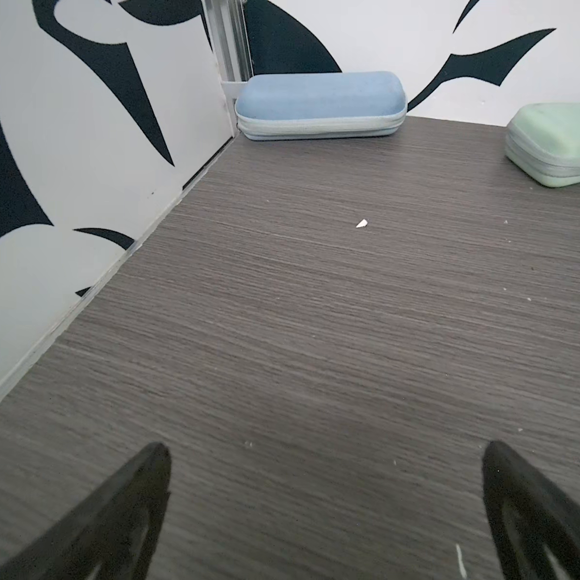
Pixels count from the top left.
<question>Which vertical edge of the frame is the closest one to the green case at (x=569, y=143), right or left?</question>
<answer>right</answer>
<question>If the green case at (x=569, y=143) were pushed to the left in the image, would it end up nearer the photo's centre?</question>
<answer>yes</answer>
